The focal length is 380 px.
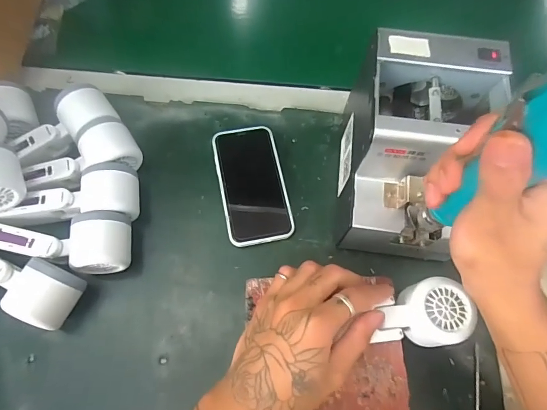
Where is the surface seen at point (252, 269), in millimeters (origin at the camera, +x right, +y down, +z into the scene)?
(-23, 71, 411)

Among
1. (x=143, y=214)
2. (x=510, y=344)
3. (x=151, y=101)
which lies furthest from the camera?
(x=151, y=101)

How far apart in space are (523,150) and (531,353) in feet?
0.507

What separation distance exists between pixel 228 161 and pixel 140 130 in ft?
0.403

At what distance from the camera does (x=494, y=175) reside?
8.03 inches

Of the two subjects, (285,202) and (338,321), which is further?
(285,202)

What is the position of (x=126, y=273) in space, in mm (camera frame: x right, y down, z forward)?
(-160, 74, 403)

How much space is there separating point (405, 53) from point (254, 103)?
20.7 centimetres

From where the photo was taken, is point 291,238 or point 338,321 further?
point 291,238

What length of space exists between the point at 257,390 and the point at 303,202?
0.726 ft

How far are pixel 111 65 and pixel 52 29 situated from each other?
0.284ft

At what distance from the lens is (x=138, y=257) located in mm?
414

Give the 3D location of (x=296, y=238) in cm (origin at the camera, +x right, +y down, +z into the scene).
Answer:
(2.6, 3.8, 42.7)

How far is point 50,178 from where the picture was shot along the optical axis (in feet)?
1.328

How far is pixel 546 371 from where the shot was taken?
25.6 cm

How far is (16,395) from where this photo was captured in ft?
1.178

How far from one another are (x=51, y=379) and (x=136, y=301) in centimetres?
10.6

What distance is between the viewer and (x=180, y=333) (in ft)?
1.268

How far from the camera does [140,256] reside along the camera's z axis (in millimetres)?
416

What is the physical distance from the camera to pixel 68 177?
1.339ft

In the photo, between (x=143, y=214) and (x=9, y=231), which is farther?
(x=143, y=214)

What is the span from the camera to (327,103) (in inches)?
19.58

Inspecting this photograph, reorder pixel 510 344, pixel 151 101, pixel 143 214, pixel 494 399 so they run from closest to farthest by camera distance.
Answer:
pixel 510 344 → pixel 494 399 → pixel 143 214 → pixel 151 101
